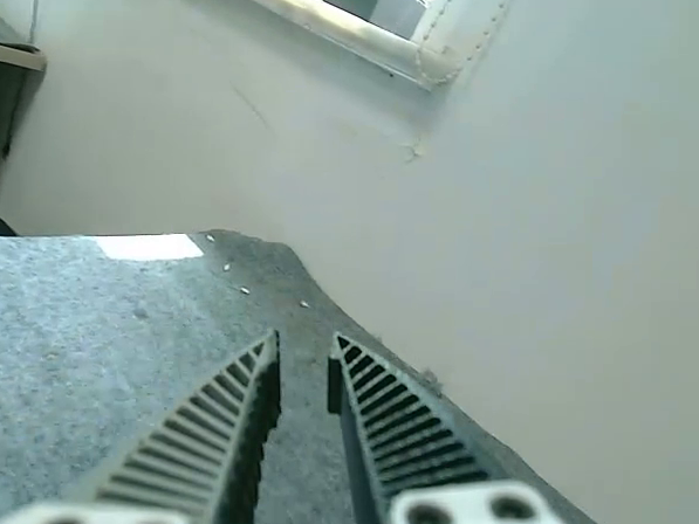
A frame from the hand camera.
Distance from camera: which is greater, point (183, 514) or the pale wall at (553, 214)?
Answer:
pale wall at (553, 214)
